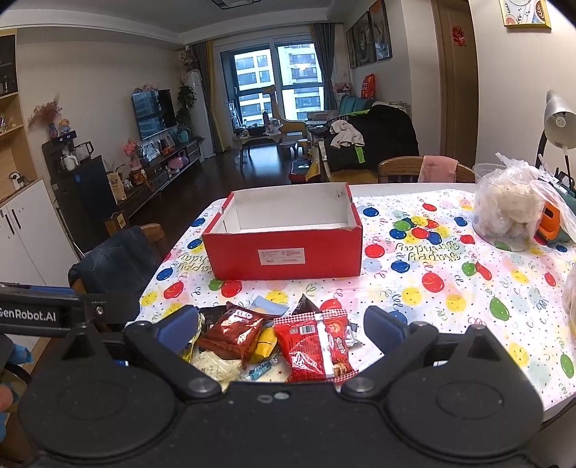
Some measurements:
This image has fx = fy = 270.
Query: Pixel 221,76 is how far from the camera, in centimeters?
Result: 430.5 cm
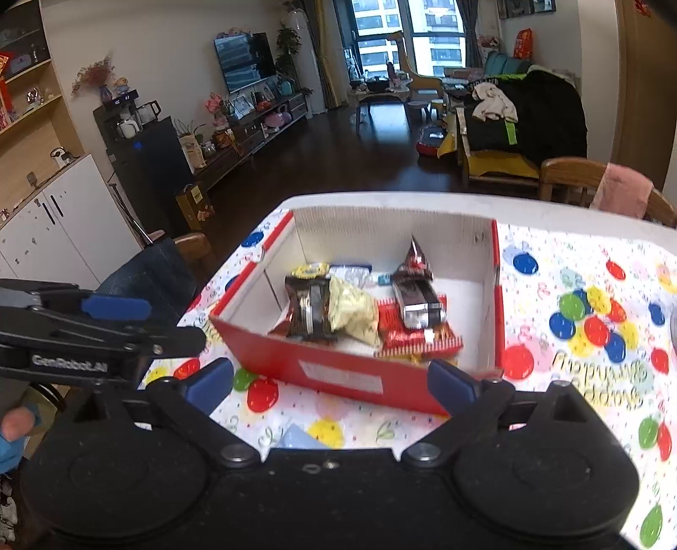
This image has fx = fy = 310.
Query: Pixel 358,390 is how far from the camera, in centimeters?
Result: 30.0 cm
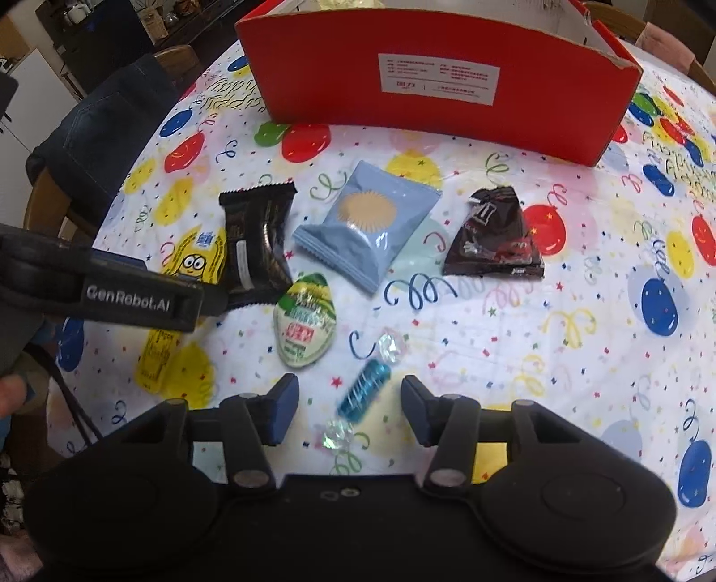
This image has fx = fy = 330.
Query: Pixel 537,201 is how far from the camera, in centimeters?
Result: 20.0 cm
